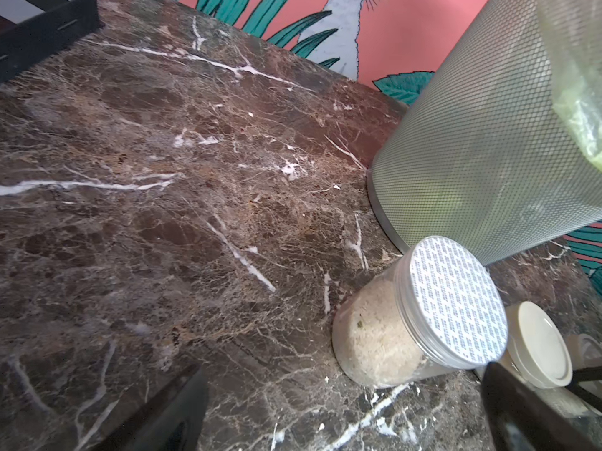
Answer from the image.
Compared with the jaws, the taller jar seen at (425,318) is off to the right.
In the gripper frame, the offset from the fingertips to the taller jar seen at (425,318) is 4.9 cm to the right, 3.4 cm down and 5.9 cm forward.
